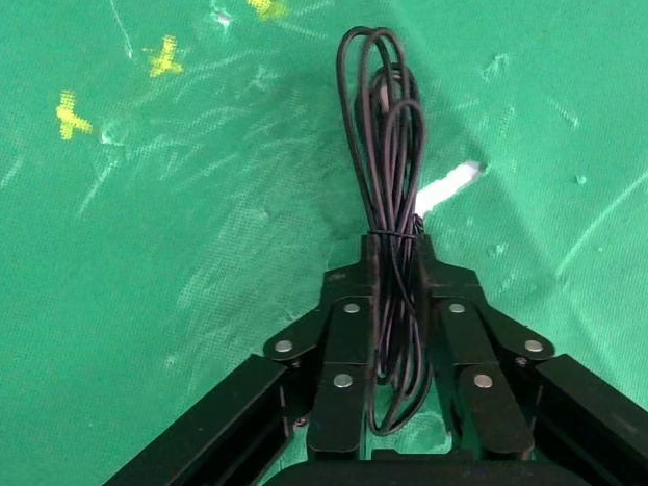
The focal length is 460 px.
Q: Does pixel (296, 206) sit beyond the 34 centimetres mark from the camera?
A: nope
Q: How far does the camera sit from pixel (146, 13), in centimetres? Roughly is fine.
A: Approximately 19 centimetres.
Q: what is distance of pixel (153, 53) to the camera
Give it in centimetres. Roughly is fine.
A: It's roughly 19 centimetres from the lens.
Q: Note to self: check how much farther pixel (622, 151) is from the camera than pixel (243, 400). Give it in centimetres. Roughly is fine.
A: Estimated 10 centimetres.
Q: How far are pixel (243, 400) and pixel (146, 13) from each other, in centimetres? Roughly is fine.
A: My estimate is 17 centimetres.
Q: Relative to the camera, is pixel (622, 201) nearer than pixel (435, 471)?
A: nope
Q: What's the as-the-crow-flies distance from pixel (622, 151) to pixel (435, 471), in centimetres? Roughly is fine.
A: It comes to 18 centimetres.
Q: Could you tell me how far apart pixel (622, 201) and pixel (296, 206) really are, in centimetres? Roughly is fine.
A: ~14 centimetres
